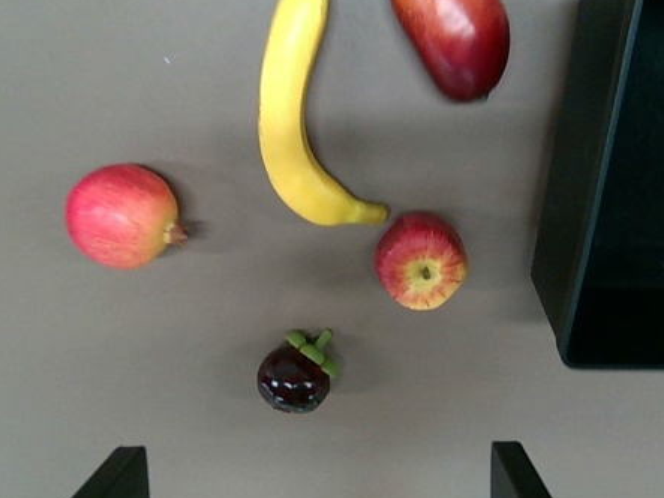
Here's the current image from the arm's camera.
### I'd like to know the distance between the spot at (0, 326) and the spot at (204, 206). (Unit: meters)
0.23 m

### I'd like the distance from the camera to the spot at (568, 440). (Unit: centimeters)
54 cm

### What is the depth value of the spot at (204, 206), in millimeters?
477 mm

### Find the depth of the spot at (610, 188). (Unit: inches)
17 in

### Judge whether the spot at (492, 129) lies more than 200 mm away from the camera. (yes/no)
yes

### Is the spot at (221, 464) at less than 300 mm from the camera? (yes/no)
no

